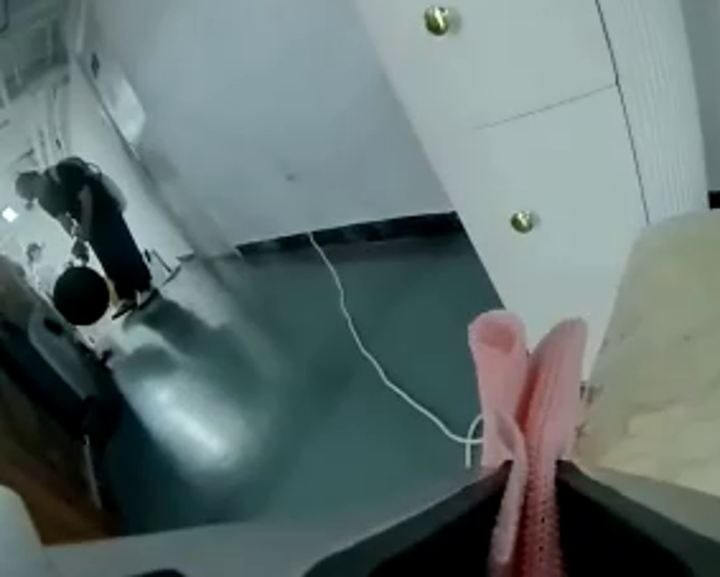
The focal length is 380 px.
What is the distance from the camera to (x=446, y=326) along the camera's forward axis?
3.096 ft

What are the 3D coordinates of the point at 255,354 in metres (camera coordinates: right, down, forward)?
(-0.387, 0.238, 1.505)

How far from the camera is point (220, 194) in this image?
2.439 metres

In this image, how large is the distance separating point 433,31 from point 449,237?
1023 millimetres

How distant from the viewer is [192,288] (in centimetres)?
301.8

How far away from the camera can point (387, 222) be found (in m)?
1.513

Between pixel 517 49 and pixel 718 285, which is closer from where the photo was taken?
pixel 718 285

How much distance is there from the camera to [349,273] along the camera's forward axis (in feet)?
4.992

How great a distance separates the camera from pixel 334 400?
1013 mm

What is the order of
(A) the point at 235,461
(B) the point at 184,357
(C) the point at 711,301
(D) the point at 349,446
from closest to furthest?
(C) the point at 711,301 < (D) the point at 349,446 < (A) the point at 235,461 < (B) the point at 184,357

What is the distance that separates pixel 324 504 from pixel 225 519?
14.44 inches

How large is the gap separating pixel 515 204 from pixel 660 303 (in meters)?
0.277

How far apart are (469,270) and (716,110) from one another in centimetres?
76.0

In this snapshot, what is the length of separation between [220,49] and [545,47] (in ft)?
5.348

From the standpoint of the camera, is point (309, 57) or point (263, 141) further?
point (263, 141)

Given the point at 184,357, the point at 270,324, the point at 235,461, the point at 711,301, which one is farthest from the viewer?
the point at 184,357

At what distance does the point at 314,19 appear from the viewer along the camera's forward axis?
1092mm

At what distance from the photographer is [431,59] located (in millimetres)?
341

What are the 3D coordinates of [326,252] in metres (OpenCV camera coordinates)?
(-0.152, -0.161, 1.846)

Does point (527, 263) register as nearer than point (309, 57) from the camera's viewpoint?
Yes

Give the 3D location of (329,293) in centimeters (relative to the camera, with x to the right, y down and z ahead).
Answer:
(-11.3, 1.9, 149.8)

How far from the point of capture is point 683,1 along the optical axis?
0.419m

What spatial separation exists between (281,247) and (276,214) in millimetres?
274
